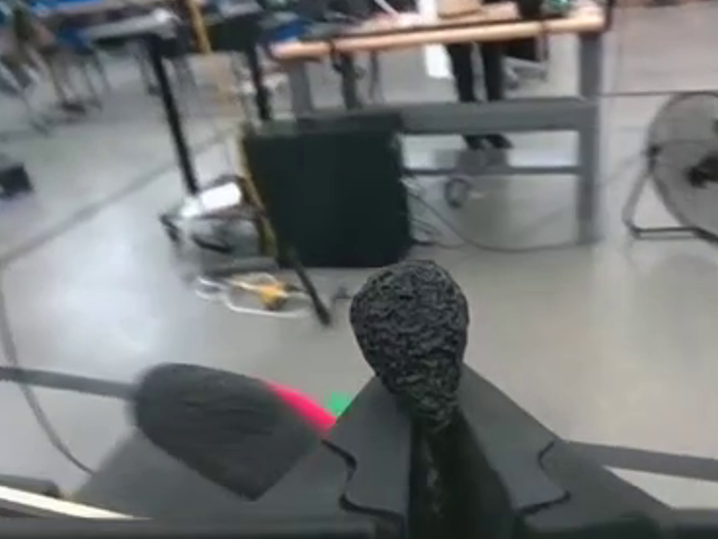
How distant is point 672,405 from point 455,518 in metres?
1.807

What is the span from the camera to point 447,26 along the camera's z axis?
242.1cm

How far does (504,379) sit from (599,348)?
328 millimetres

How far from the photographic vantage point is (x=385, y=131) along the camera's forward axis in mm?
2310

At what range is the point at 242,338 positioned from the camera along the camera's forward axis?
2272 mm

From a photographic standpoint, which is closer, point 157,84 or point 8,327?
point 8,327

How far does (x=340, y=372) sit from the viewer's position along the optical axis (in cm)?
200.5

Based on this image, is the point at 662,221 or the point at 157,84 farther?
the point at 157,84

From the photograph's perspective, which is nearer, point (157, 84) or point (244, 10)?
point (244, 10)

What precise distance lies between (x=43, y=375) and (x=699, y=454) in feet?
6.818

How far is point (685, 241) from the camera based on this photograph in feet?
8.013

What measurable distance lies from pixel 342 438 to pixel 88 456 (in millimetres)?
1973

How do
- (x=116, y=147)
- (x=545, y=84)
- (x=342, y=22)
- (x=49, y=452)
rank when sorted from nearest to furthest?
(x=49, y=452), (x=342, y=22), (x=545, y=84), (x=116, y=147)

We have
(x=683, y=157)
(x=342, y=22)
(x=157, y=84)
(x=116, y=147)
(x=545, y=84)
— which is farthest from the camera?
(x=116, y=147)

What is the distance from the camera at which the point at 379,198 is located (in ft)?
8.029

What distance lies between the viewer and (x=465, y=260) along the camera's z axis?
2549 mm

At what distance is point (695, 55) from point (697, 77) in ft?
2.265

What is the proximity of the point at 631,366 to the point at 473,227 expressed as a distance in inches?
44.76

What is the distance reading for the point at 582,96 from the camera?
7.983 feet

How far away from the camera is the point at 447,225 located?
9.436 ft

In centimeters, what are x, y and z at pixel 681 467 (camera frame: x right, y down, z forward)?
(76.4, 46.8, 146.7)

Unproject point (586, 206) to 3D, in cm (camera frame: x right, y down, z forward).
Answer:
(92.3, -25.6, 255.2)

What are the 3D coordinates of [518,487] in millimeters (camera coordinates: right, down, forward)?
(16, 22, 63)
